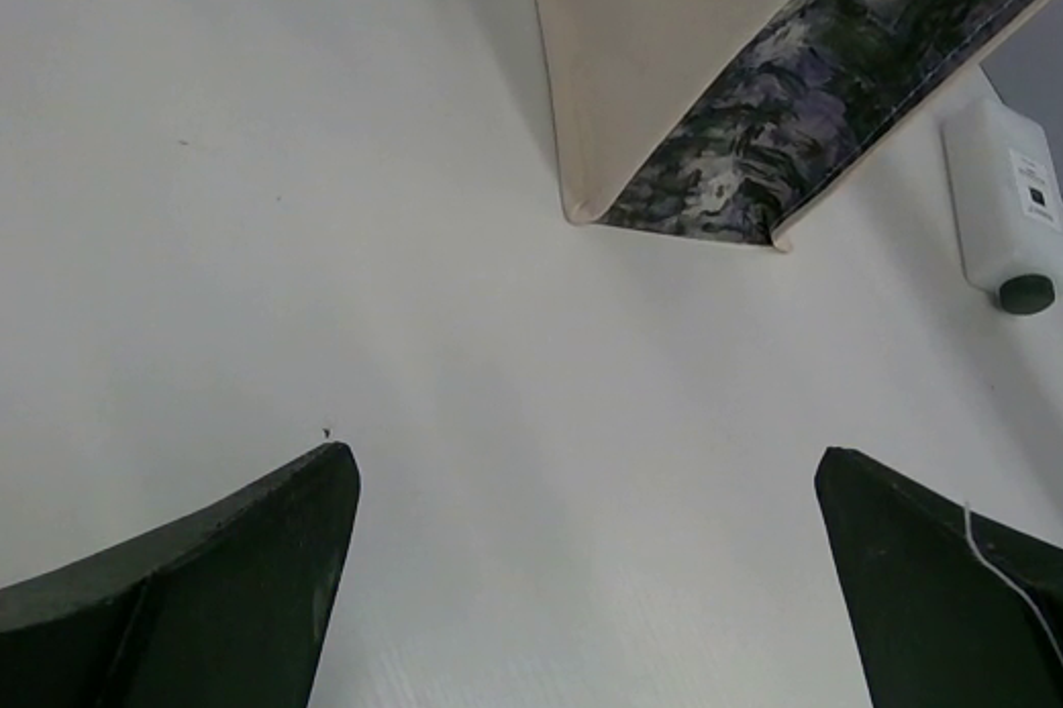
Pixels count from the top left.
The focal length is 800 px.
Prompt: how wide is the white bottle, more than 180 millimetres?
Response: no

